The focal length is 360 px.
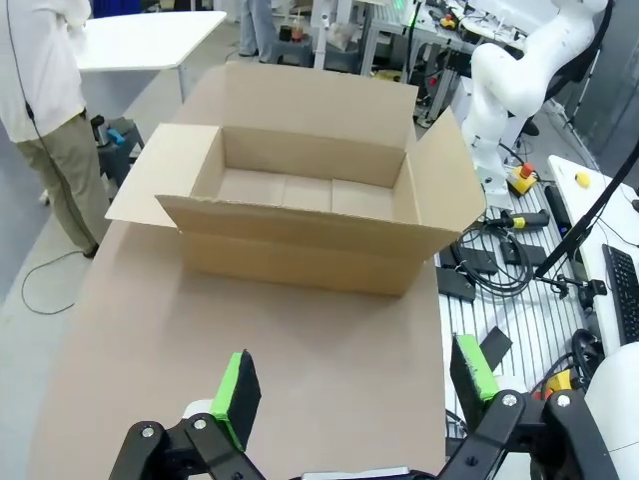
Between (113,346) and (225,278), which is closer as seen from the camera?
(113,346)

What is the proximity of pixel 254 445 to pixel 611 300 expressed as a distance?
930mm

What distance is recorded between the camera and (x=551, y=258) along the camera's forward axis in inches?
26.70

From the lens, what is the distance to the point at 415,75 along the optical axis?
252.4cm

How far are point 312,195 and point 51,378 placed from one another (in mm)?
565

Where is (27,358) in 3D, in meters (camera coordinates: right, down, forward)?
(-1.296, 0.511, 1.179)

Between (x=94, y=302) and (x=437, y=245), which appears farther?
(x=94, y=302)

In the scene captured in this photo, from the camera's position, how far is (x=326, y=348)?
0.514 m

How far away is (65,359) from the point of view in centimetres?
43.6

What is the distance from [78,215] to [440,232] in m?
1.550

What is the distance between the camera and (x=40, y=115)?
0.849 metres

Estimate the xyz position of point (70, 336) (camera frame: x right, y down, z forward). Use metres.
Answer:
(-0.386, 0.144, 0.459)

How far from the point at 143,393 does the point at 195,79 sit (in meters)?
2.775

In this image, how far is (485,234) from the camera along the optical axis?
89.0 cm

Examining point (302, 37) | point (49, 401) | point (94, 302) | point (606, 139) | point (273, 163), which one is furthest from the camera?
point (606, 139)

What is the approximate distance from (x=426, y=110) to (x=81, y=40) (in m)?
2.239

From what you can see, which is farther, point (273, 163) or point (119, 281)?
point (273, 163)

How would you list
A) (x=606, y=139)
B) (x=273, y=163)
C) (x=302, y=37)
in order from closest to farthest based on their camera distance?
(x=273, y=163) < (x=302, y=37) < (x=606, y=139)

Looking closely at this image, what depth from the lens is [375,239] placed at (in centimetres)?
43.3

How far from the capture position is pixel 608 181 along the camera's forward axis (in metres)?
1.047

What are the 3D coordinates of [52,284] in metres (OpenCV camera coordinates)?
(-1.292, 0.197, 1.419)

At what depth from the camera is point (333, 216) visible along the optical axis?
382 millimetres

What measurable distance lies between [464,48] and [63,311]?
2.669 metres
